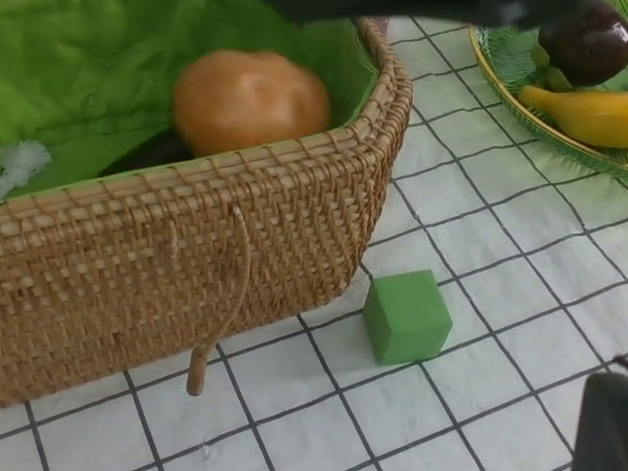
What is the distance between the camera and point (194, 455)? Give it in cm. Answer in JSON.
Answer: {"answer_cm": 41.6}
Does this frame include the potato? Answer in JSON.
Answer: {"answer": true}
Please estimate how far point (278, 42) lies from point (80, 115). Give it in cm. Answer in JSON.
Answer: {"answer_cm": 12.3}
